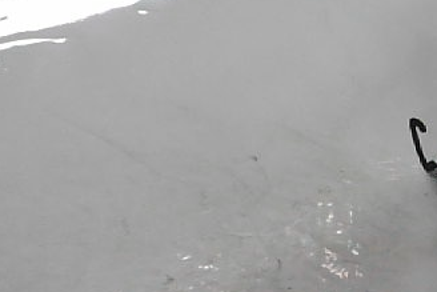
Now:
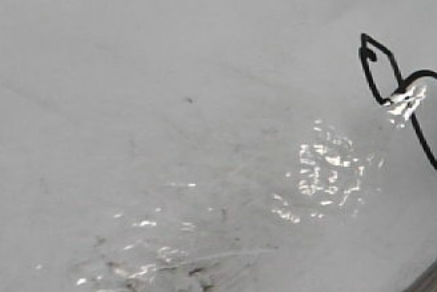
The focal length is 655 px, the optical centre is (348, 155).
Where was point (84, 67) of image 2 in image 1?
[168, 124]
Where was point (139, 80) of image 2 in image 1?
[214, 138]
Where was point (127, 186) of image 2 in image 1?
[196, 231]
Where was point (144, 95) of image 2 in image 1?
[217, 151]
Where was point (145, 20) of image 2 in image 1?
[223, 86]
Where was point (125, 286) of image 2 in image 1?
out of view
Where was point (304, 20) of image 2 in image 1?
[362, 92]
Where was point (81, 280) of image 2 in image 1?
out of view
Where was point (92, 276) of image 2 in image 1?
out of view
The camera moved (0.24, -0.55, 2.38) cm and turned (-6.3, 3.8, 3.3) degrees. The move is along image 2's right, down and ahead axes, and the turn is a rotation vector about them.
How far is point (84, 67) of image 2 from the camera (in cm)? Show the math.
Match in image 1: (168, 124)
Lens distortion: small
With the camera's turn undone = (168, 124) rotated by (6.3, -3.8, -3.3) degrees = (114, 62)
Parallax in x = 114 - 84 = 30 px
Pixels from centre = 114 - 348 = -234 px
Depth = (focal length * move right - pixels from centre * move ahead) / parallax = (655 * 0.24 - (-234) * 2.38) / 30 = (157.2 - (-556.92)) / 30 = 714.12 / 30 = 23.8 cm
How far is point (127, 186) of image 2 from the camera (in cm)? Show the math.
Match in image 1: (196, 231)
Lens distortion: small
With the camera's turn undone = (196, 231) rotated by (6.3, -3.8, -3.3) degrees = (153, 169)
Parallax in x = 153 - 127 = 26 px
Pixels from centre = 153 - 348 = -195 px
Depth = (focal length * move right - pixels from centre * move ahead) / parallax = (655 * 0.24 - (-195) * 2.38) / 26 = (157.2 - (-464.1)) / 26 = 621.3 / 26 = 23.9 cm
